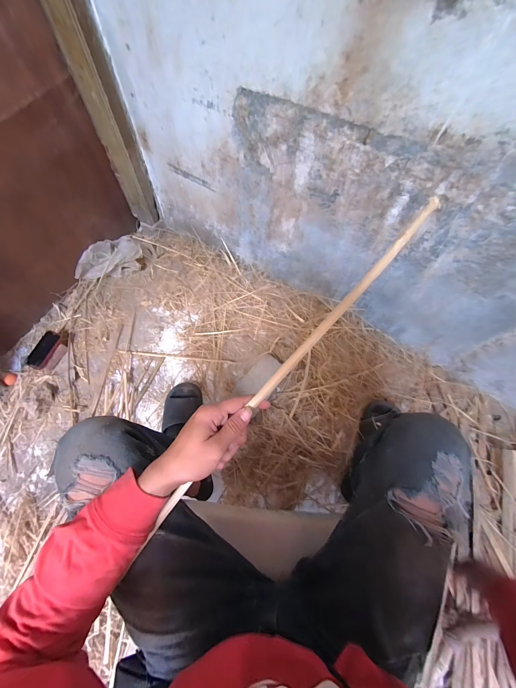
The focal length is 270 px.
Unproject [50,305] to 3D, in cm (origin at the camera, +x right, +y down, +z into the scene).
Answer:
(-77.4, -13.6, 97.1)

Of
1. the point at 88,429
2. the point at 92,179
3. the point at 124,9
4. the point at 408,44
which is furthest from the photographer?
the point at 92,179

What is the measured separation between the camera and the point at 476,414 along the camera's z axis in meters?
0.904

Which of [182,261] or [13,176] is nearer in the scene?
[13,176]

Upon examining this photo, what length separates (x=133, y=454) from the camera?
373 millimetres

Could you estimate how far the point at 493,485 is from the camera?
0.776 meters

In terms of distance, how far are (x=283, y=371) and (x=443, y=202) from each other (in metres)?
0.534

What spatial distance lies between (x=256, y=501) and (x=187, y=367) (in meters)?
0.480

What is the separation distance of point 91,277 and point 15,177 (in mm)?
364

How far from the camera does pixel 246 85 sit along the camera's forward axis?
2.017 ft

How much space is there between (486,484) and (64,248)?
1.538 metres

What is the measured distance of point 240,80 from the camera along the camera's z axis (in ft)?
2.013

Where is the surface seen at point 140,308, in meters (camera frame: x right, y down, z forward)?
(-0.455, -0.132, 1.022)

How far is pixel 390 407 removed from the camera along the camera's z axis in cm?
90.6

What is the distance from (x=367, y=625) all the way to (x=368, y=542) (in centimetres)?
10.5

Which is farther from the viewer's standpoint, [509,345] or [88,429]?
[509,345]

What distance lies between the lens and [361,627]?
1.146 feet

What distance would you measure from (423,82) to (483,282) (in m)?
0.430

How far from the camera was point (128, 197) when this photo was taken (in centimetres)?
105.7

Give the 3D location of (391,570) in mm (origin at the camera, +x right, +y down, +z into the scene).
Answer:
(172, 298, 348)

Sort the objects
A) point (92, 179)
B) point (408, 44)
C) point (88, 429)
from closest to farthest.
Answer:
point (88, 429) → point (408, 44) → point (92, 179)

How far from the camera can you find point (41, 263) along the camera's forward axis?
2.946ft

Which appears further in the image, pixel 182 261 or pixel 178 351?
pixel 182 261
